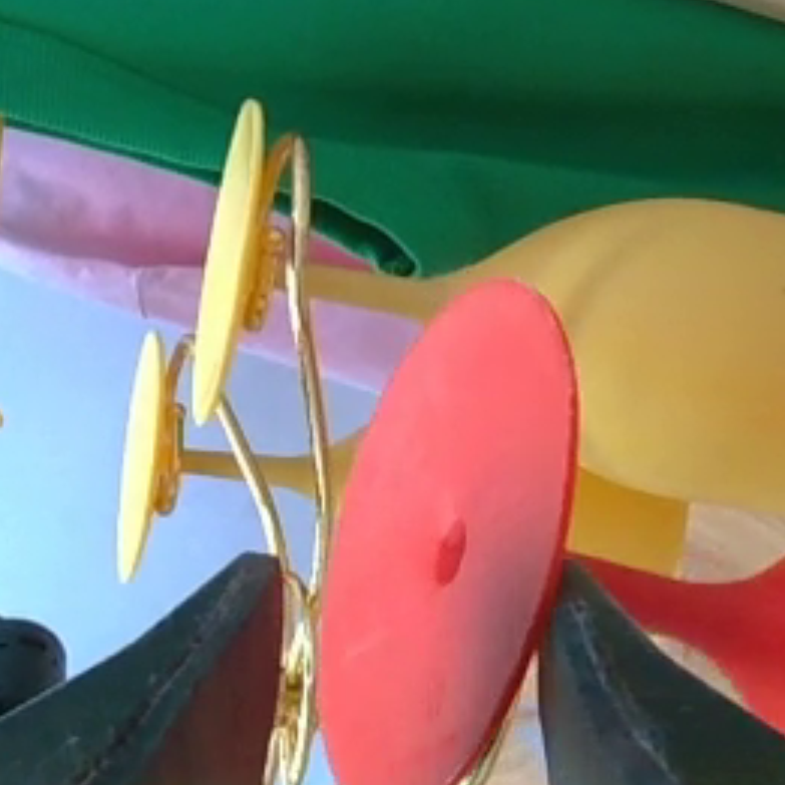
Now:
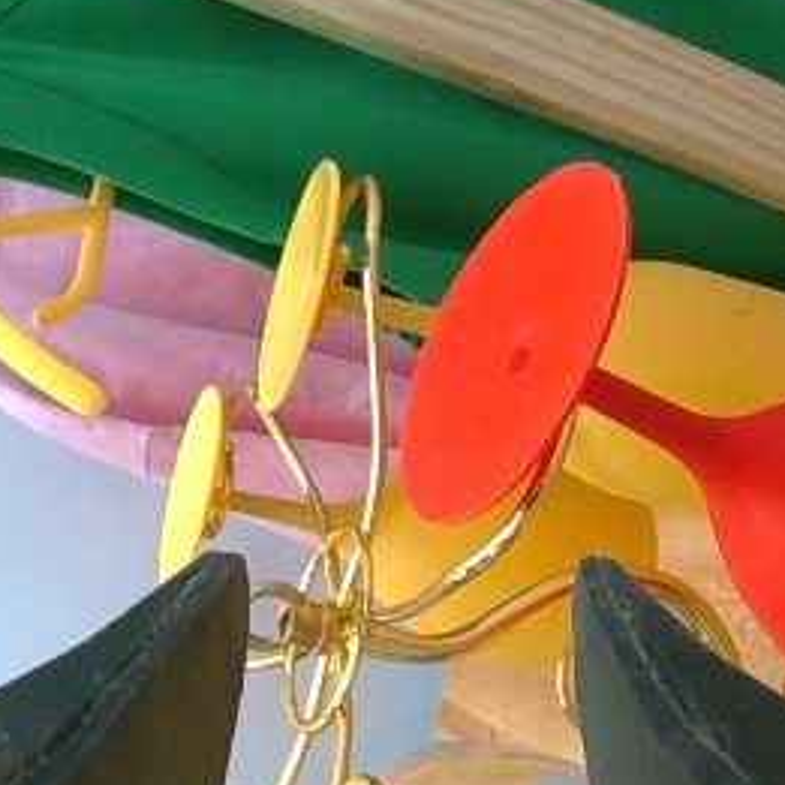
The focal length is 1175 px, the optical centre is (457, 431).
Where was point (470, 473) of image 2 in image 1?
[381, 735]
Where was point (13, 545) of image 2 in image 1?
[31, 352]
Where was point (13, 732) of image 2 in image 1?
on the gripper
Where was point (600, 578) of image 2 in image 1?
on the gripper
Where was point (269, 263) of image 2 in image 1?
[212, 179]
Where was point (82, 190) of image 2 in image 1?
out of view
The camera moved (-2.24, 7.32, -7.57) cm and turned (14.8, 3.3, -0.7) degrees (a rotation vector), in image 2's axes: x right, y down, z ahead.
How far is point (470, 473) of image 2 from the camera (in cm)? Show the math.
In image 1: (381, 735)
Lens distortion: small
Without the rotation = (381, 735) rotated by (-14.8, -3.3, 0.7) degrees = (294, 1092)
Shift in y = 1092 - 473 = 619 px
Pixels from centre = 1092 - 431 = 661 px
Depth = (focal length × move down - pixels from centre × move ahead) / shift = (1175 × 7.32 - 661 × (-7.57)) / 619 = (8601 - (-5003.77)) / 619 = 13604.77 / 619 = 22.0 cm
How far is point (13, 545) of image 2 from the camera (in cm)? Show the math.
In image 1: (31, 352)
Lens distortion: small
Without the rotation = (31, 352) rotated by (-14.8, -3.3, 0.7) degrees = (-56, 654)
Shift in y = 654 - 545 = 109 px
Pixels from centre = 654 - 431 = 223 px
Depth = (focal length × move down - pixels from centre × move ahead) / shift = (1175 × 7.32 - 223 × (-7.57)) / 109 = (8601 - (-1688.11)) / 109 = 10289.11 / 109 = 94.4 cm
